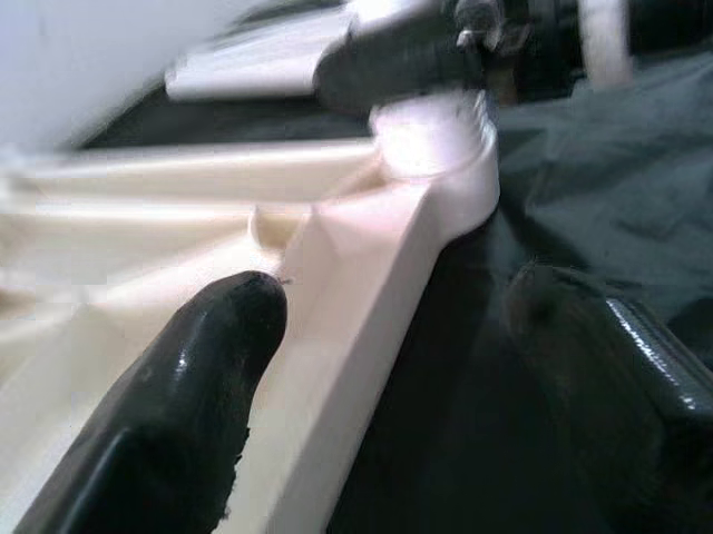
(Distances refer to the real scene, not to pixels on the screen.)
Going straight from the point at [549, 395] to the point at [536, 272] covers 2.4 centimetres.
Between the point at [549, 395] and the point at [701, 253], the one that lies farther from the camera is the point at [701, 253].
Going straight from the point at [464, 257] to the point at [701, 253] covers 9.3 centimetres.
From the point at [468, 172] to the point at [172, 377] it is 17.0 centimetres.
Ranking the point at [536, 272] and the point at [468, 172] by depth, the farther comes out as the point at [468, 172].
